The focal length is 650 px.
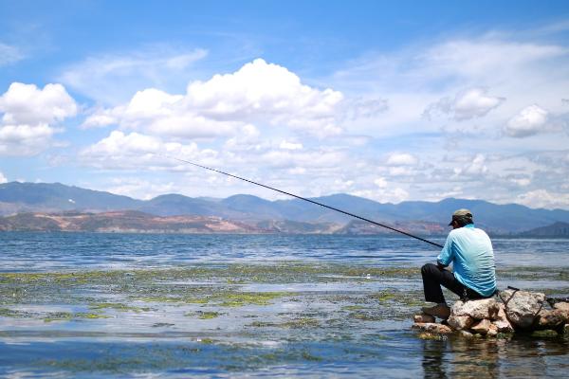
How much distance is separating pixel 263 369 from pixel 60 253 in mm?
60886

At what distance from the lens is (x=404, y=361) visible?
11633 mm

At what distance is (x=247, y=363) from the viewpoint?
11.2m

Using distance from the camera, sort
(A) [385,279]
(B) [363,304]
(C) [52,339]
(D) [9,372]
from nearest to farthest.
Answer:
(D) [9,372]
(C) [52,339]
(B) [363,304]
(A) [385,279]

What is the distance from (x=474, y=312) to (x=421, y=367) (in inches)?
156

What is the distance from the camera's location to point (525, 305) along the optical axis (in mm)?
14836

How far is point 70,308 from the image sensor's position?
18.6 m

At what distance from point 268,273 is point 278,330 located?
21617 millimetres

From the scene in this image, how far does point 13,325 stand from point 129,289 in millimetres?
10319

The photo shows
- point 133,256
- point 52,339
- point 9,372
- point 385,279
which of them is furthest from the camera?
point 133,256

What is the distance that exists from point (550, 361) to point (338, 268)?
31.4 metres

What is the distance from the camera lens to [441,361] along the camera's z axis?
11.6 m

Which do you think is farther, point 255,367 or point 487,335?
point 487,335

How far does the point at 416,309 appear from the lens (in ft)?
63.4

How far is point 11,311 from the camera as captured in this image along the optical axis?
17.6 metres

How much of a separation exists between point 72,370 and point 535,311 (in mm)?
10015

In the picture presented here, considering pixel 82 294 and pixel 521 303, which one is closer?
pixel 521 303

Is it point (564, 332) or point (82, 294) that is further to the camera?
point (82, 294)

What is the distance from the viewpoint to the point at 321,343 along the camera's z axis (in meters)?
13.3

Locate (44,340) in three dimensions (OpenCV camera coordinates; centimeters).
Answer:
(-484, 304, 1308)

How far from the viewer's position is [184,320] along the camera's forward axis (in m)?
16.5

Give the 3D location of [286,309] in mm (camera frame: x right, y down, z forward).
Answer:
(70, 3530, 19125)

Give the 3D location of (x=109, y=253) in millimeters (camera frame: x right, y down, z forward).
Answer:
(-18643, 6821, 69250)
